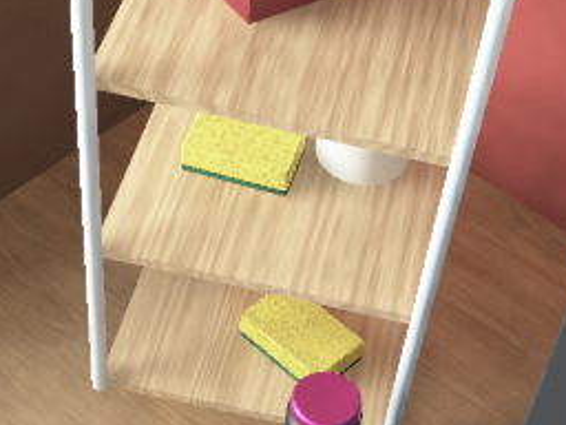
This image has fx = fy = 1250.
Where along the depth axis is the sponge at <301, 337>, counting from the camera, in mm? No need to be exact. 1185
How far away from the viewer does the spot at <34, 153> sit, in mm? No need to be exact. 1333
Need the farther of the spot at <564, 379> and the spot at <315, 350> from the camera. spot at <315, 350>
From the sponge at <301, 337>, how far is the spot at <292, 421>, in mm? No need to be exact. 187
